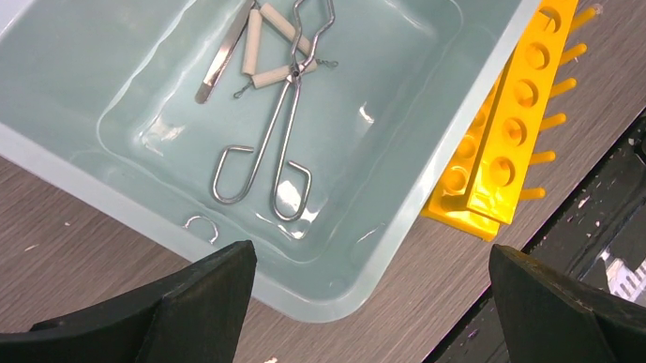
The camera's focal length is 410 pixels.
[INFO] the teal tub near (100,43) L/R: left
